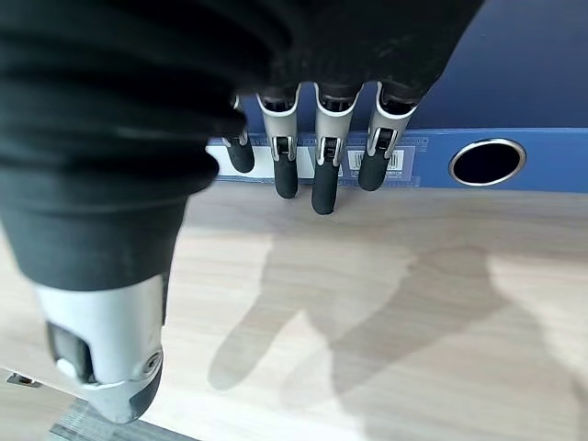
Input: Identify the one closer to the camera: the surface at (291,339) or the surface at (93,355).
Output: The surface at (93,355)
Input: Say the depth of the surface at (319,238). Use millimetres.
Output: Approx. 164 millimetres
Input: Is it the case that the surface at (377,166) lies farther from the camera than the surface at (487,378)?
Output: Yes
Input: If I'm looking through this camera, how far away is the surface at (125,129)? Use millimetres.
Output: Approx. 46 millimetres
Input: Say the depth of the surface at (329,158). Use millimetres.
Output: Approx. 143 millimetres
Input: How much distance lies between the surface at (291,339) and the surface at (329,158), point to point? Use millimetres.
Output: Approx. 89 millimetres
